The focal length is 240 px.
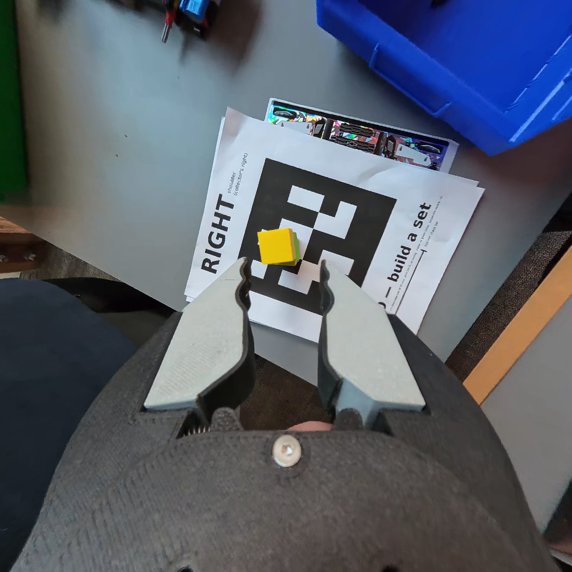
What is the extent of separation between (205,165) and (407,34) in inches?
9.38

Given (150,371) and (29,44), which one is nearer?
(150,371)

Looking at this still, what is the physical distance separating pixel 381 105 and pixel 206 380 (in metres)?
0.302

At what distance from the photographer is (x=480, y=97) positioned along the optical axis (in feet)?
0.637

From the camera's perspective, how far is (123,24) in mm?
261

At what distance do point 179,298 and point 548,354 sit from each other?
37.8 centimetres

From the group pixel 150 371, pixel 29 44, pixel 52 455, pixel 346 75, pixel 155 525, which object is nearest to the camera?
pixel 155 525

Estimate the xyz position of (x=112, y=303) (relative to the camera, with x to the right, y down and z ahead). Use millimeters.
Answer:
(-248, 25, 344)

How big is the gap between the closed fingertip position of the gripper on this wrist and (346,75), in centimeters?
23.0

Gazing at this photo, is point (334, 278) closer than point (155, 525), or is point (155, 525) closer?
point (155, 525)

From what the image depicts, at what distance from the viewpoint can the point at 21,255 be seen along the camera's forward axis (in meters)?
1.011

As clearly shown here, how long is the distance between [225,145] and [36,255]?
1285mm

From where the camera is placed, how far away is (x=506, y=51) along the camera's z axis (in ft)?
0.735

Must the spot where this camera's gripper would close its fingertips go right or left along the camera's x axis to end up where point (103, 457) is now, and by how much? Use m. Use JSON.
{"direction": "left", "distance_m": 0.039}

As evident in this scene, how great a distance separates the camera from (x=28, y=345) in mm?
205

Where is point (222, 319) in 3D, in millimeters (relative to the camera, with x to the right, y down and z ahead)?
(-24, 13, 90)

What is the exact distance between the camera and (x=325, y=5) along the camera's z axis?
19.7 cm

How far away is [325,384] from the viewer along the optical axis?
0.245ft

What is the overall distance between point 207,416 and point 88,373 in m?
0.225

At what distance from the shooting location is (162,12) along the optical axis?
0.255 m

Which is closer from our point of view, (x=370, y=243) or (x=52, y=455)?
(x=52, y=455)

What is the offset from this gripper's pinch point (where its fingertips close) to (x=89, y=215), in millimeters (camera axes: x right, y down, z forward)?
(-248, -75, 151)

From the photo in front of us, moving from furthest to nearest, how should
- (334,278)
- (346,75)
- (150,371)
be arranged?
(346,75) → (334,278) → (150,371)

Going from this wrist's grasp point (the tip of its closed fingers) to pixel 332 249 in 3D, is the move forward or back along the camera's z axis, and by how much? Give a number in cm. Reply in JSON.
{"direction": "forward", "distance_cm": 12.3}

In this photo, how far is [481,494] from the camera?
0.155 ft

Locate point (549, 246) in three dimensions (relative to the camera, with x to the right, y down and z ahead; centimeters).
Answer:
(92.8, -13.8, 84.5)

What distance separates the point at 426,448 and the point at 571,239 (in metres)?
0.352
